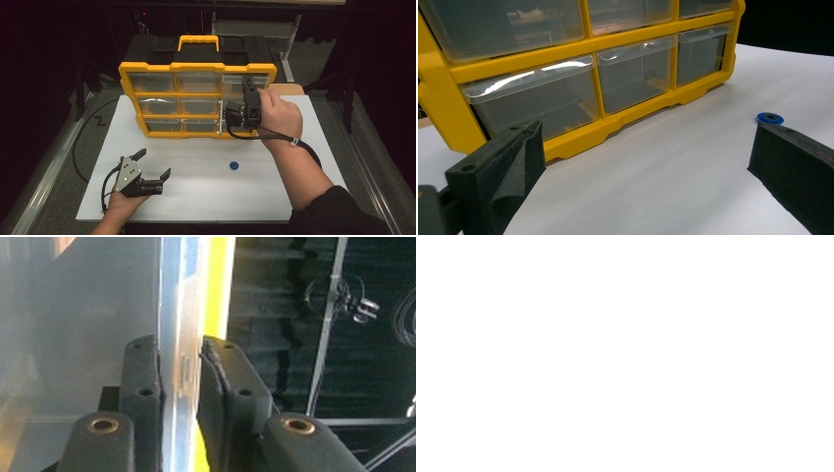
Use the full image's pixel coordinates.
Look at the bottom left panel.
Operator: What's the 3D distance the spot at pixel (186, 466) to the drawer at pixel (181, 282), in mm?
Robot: They're about 56 mm apart.
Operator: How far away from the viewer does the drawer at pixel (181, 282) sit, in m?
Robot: 0.10 m.
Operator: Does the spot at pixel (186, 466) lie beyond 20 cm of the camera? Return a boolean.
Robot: False
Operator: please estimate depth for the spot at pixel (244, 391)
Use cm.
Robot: 9 cm, roughly.
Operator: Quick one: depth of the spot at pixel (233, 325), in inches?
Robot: It's roughly 84 in from the lens.
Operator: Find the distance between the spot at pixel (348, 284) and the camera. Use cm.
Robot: It's 210 cm away.
